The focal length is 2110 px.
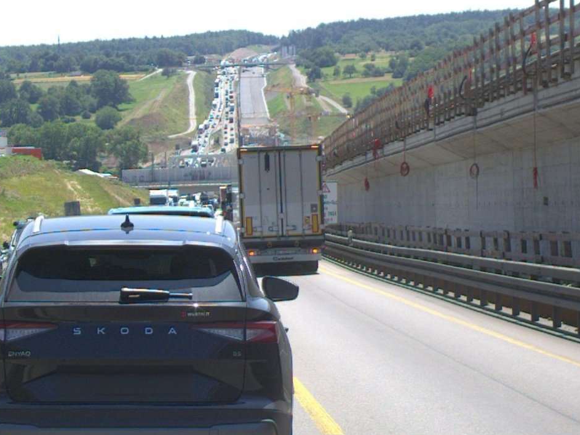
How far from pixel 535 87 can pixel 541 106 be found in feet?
1.57

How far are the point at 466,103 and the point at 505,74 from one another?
7965 mm

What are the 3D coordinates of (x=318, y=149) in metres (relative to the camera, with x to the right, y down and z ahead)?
(0.88, -2.07, 64.56)

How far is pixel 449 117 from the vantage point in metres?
68.0

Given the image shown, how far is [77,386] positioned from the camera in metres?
10.5

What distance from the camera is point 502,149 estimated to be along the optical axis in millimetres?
63109

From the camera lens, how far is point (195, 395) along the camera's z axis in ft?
34.6

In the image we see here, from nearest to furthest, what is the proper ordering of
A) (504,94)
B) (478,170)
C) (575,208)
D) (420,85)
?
(575,208) → (504,94) → (478,170) → (420,85)

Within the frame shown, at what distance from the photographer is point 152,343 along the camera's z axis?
10.5m

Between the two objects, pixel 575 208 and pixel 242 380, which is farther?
pixel 575 208

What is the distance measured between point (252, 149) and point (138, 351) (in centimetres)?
5431

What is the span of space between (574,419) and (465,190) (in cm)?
5637

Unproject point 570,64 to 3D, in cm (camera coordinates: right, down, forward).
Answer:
(589, -319, 4477)

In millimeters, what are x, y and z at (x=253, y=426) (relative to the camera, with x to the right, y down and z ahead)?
(-179, 1036, 10488)

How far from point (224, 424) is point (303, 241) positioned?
54152mm

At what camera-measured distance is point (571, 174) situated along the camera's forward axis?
51.6 m

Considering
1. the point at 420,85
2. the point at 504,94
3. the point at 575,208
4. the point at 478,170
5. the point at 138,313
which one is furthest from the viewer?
the point at 420,85

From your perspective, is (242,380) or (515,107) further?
(515,107)

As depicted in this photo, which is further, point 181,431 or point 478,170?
point 478,170

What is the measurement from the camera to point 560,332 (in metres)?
30.2

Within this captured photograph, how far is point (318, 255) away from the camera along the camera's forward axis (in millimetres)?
64654

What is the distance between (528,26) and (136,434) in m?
39.7

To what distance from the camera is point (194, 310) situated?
1052 centimetres
